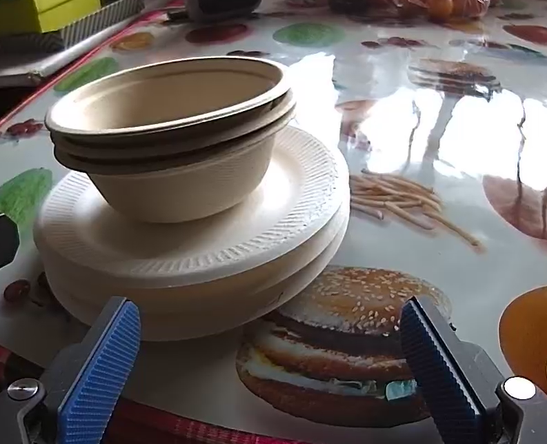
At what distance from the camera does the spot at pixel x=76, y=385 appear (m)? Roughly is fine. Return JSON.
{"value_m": 0.08}
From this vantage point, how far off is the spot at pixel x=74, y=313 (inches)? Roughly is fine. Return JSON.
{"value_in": 7}
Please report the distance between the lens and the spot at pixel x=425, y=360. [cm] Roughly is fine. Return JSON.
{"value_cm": 10}
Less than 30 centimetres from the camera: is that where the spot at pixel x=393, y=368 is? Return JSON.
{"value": true}
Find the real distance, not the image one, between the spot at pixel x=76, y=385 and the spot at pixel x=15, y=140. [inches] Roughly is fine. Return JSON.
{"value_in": 14}
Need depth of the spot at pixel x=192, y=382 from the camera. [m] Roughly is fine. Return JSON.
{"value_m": 0.17}
